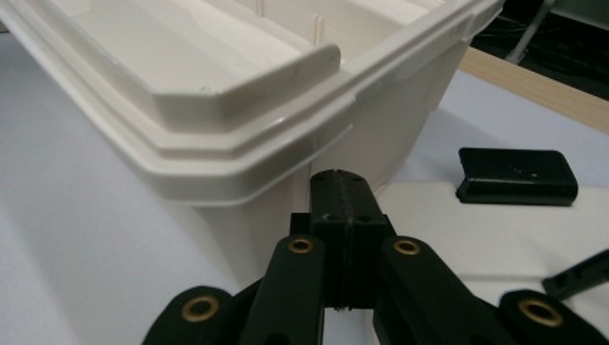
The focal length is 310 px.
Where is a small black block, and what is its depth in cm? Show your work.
Pixel: (519, 176)
Edge pixels: (466, 175), (575, 178)
Size in pixels = √((575 − 466)² + (178 − 175)²) = 109 px
Actual size ≈ 6.5 cm
Distance from the camera = focal length × actual size / size in pixels = 310 × 6.5 / 109 = 18.5 cm
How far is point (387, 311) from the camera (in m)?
0.069
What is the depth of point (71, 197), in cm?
21.4
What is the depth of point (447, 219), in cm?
18.2
